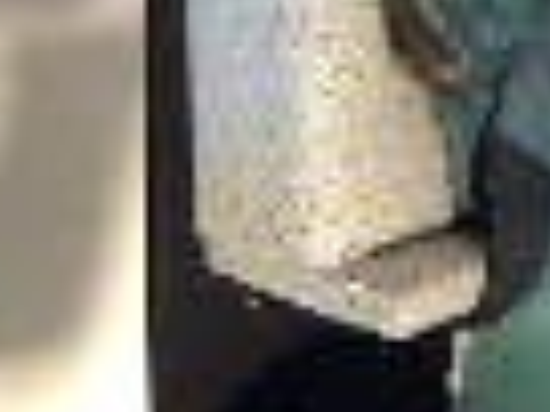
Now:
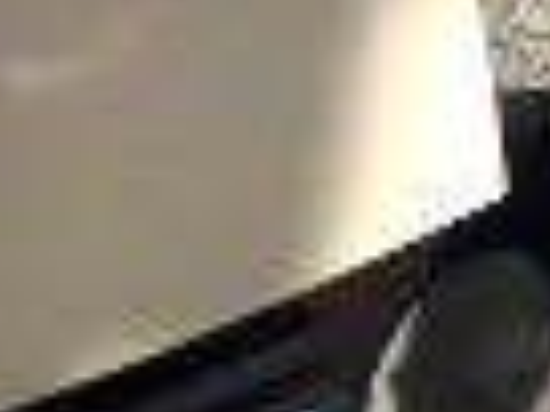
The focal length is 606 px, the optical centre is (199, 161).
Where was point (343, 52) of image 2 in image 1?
[49, 347]
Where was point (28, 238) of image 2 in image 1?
out of view
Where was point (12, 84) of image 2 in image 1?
out of view
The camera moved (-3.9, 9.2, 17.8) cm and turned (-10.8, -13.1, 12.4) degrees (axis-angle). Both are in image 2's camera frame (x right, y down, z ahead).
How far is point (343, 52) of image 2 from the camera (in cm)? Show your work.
In image 1: (49, 347)
Lens distortion: too large to triangulate
Depth by eye ≈ 21.2 cm
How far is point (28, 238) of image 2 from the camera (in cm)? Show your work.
In image 1: out of view, so can't triangulate
Depth by eye ≈ 18.1 cm
